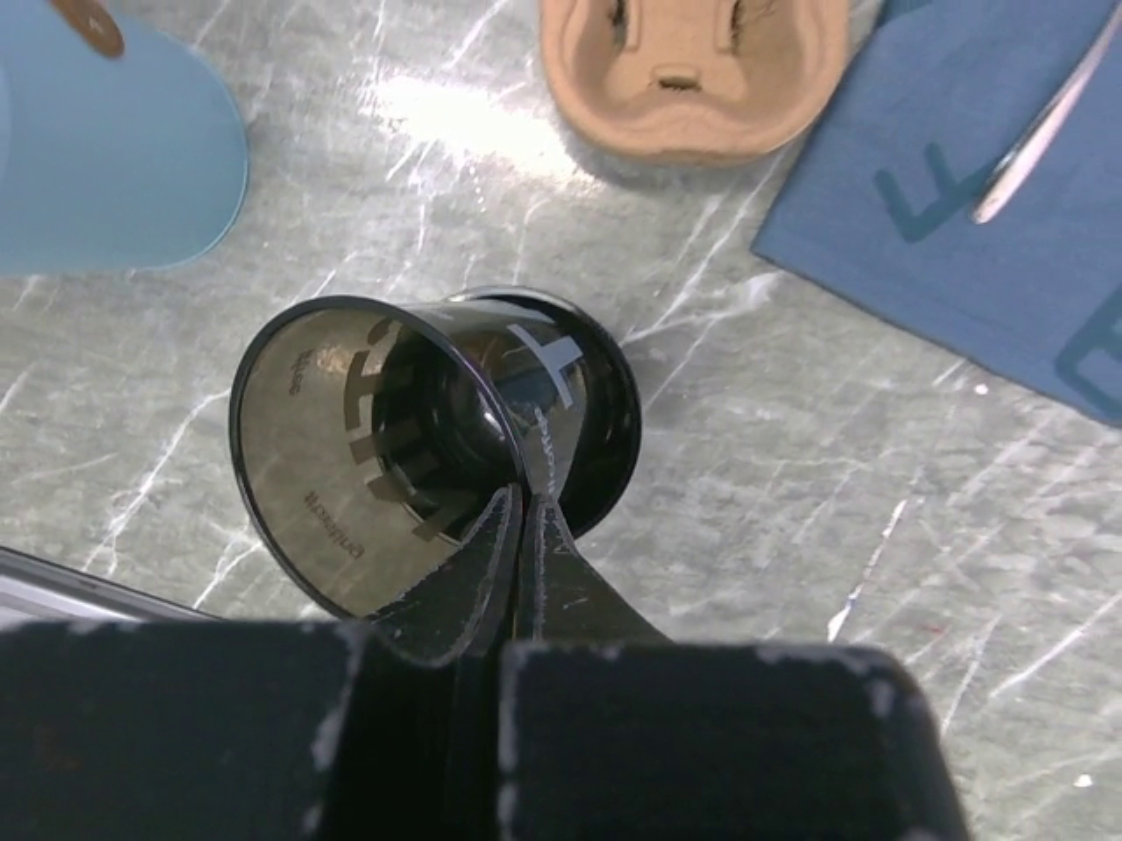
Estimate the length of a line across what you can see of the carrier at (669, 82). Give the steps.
Real size ≈ 10.1 cm
Edges: (547, 82), (837, 82)
Size in pixels = 837 - 547 = 290 px
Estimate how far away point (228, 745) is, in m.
0.030
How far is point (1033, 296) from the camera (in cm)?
31.5
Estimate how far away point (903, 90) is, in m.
0.290
